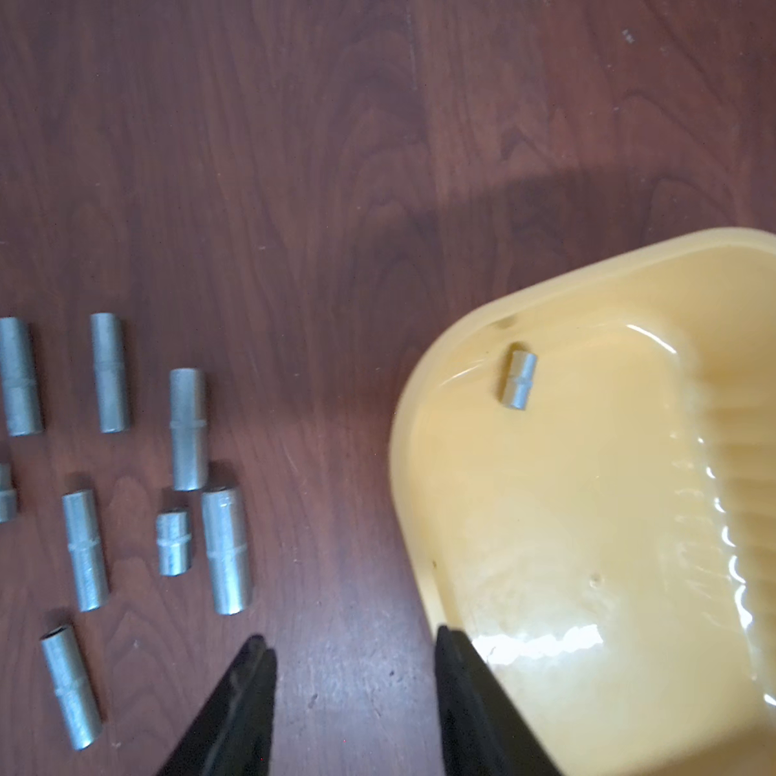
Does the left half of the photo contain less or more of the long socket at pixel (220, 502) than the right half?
More.
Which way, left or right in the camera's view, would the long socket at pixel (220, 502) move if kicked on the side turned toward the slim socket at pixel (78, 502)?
Right.
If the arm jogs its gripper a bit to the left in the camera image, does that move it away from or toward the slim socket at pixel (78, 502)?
Toward.
